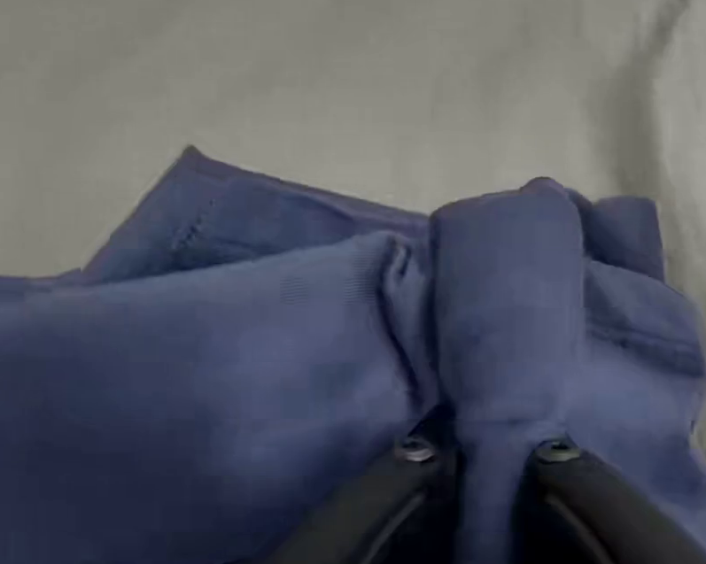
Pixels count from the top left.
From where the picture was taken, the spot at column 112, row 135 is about 0.128 m away.
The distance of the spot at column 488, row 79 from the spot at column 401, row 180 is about 0.049 m.
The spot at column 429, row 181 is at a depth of 0.146 m.
